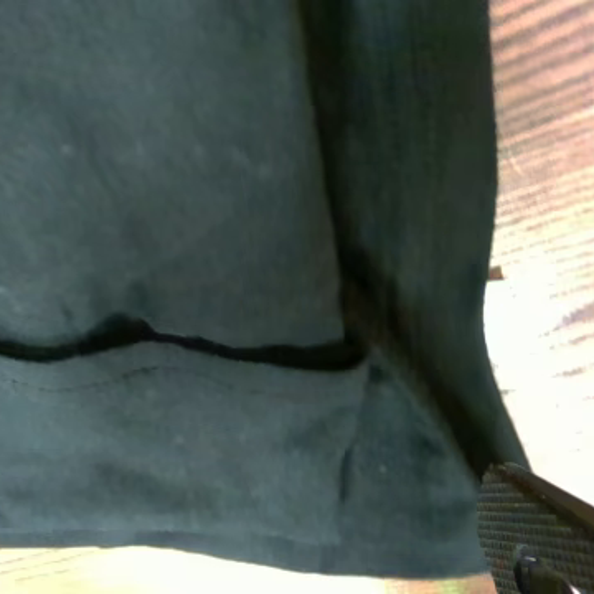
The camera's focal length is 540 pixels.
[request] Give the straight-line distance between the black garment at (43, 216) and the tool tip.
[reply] 8.2 cm.
